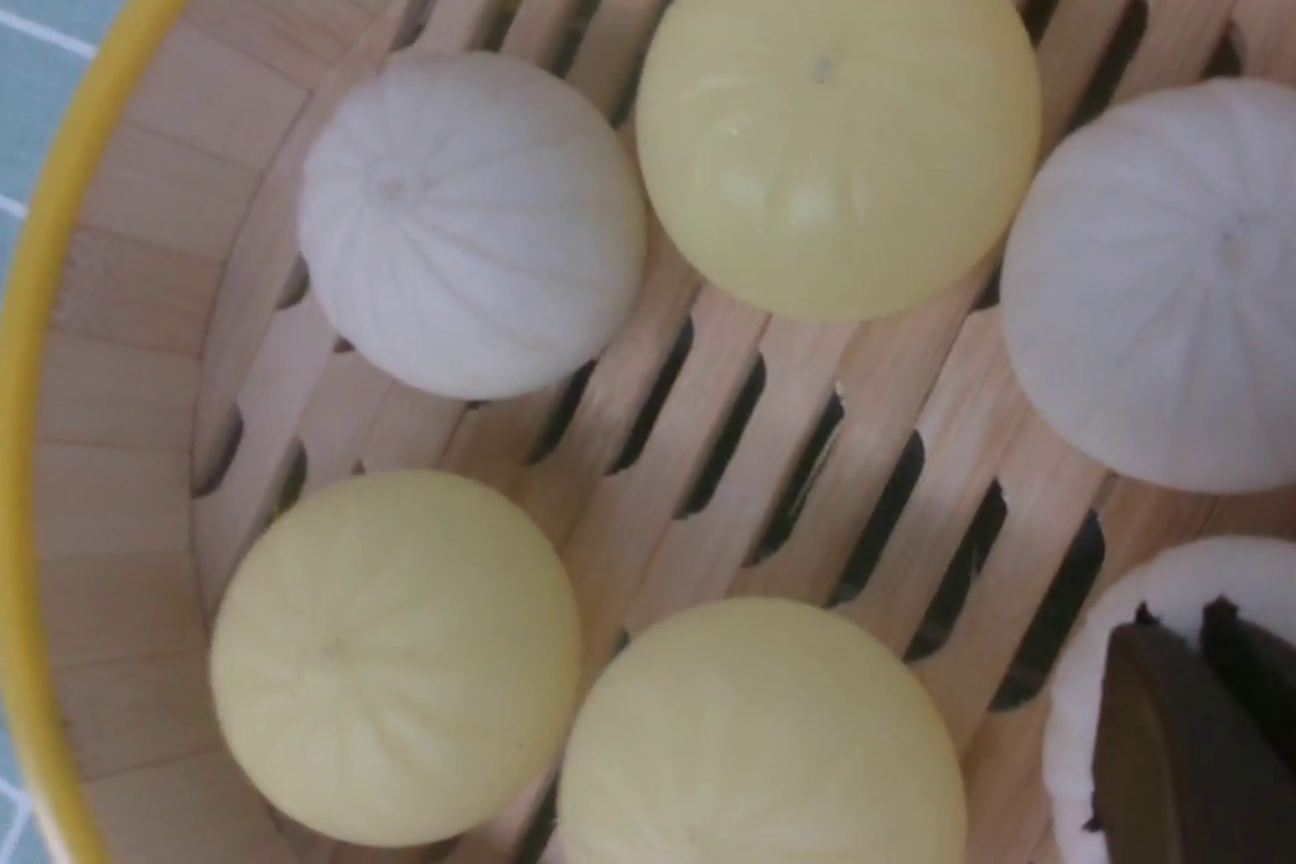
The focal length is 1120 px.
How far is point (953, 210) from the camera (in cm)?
15.1
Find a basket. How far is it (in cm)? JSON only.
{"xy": [771, 456], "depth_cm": 18.1}
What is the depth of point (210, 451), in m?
0.206
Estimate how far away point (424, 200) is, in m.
0.155
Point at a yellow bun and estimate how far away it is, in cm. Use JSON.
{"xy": [760, 754], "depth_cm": 14.1}
